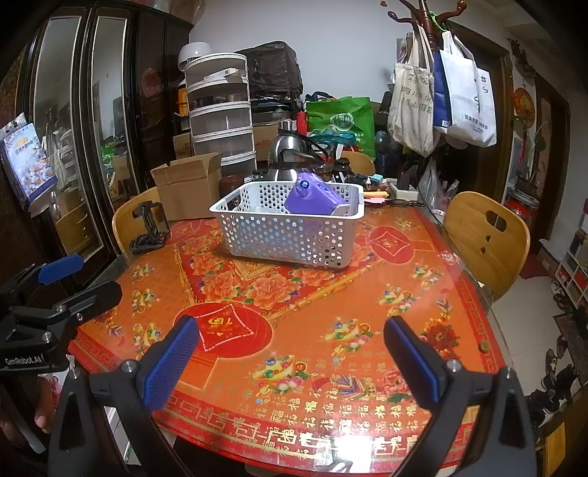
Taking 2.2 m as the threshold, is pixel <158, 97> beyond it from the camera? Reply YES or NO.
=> NO
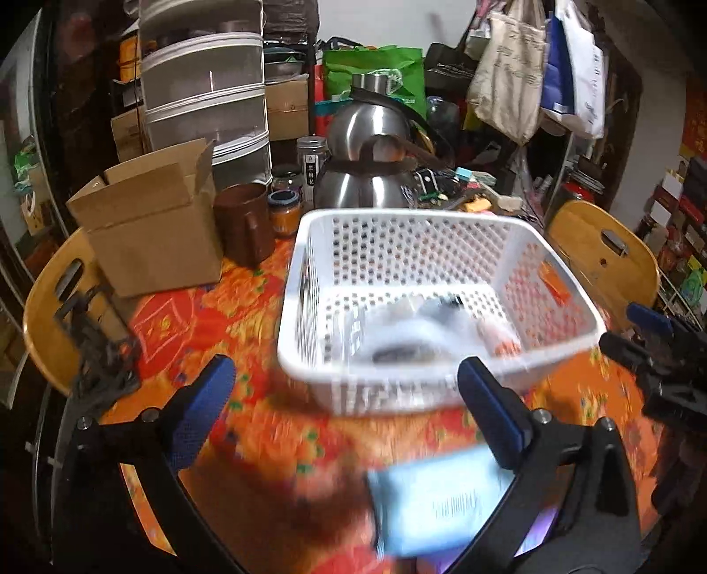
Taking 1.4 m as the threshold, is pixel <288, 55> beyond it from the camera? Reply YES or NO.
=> NO
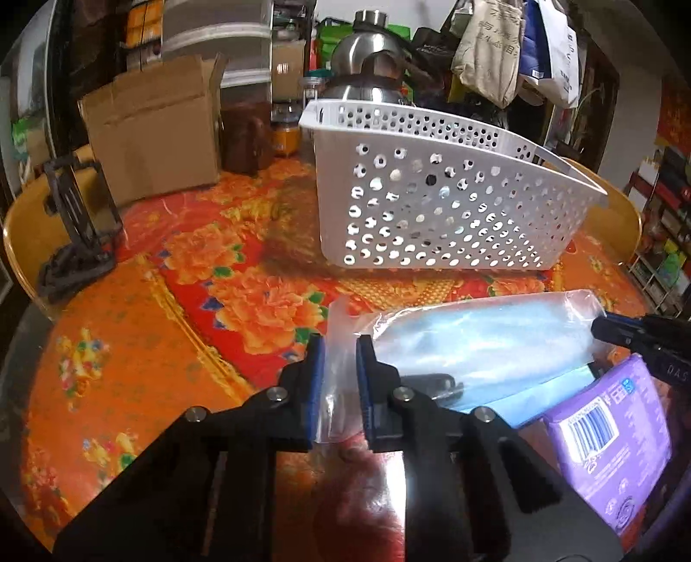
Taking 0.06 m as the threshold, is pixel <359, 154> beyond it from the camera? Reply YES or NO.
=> YES
